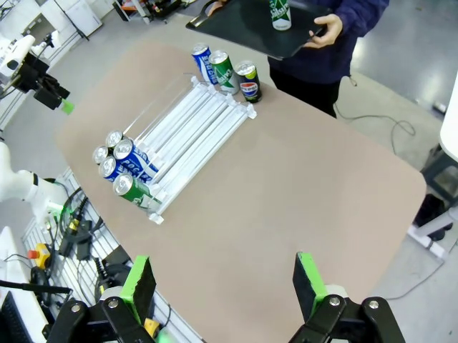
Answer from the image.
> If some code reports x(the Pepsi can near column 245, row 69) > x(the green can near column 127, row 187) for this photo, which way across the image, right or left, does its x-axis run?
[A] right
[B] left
[A] right
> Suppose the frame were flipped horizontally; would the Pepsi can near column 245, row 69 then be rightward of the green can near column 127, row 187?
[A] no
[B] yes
[A] no
